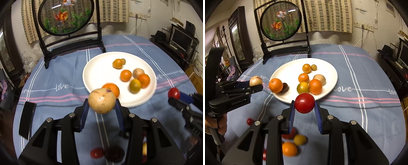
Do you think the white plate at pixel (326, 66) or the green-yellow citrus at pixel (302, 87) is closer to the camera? The green-yellow citrus.
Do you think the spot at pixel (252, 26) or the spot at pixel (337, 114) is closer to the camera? The spot at pixel (337, 114).
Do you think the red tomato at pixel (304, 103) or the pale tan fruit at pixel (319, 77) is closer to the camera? The red tomato.
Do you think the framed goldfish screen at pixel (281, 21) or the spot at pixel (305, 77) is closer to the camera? The spot at pixel (305, 77).
